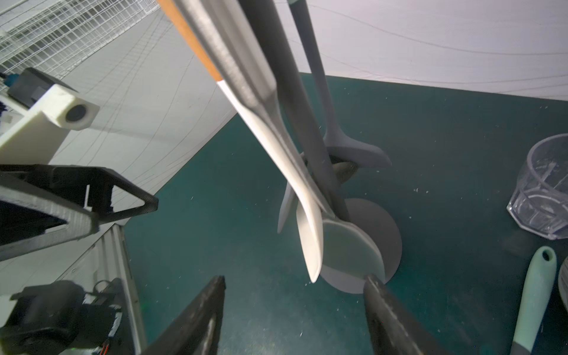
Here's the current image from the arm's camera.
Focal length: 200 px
how far away is the wooden handle at <186, 32> from the camera in this shot

7.8 centimetres

lateral offset of the wooden handle at <186, 32> from the gripper fingers?

left by 4.2 centimetres

camera image wise should i go up or down to be aiming at the wooden handle at <186, 32>

up

